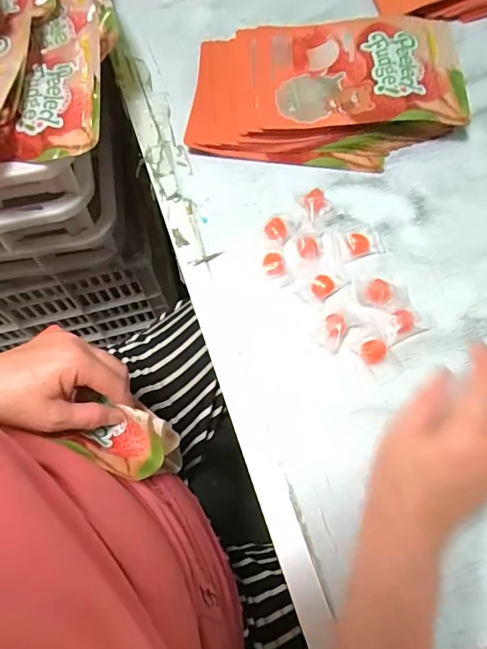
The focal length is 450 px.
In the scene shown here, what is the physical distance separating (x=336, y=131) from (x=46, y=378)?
0.38 metres

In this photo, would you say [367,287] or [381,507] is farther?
[367,287]

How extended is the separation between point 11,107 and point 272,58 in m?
0.29

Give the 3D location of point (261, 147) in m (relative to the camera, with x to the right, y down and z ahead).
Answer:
(0.020, -0.192, 0.494)

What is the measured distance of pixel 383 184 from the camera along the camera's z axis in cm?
48.2

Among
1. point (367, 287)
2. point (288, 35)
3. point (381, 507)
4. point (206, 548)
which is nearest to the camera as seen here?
point (381, 507)

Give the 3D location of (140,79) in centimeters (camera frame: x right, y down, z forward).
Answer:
(-12.6, -30.0, 55.3)

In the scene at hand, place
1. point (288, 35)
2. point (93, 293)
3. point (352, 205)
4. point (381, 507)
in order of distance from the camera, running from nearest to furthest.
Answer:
point (381, 507)
point (352, 205)
point (288, 35)
point (93, 293)

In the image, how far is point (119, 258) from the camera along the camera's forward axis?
0.72 meters

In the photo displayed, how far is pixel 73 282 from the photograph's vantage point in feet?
2.46

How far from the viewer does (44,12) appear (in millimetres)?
524

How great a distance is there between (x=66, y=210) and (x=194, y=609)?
1.380ft

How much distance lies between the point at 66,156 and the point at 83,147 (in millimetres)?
20

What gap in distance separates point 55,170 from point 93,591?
40.0 centimetres

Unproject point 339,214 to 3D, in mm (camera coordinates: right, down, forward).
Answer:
(98, -112, 460)

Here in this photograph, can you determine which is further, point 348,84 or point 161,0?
point 161,0

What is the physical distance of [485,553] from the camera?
13.74 inches

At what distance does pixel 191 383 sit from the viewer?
0.52 m

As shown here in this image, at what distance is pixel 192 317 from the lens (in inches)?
21.76

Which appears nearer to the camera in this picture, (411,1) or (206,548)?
(206,548)

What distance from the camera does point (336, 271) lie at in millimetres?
447

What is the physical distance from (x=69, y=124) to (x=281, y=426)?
0.36 meters

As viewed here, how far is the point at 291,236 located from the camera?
0.46m
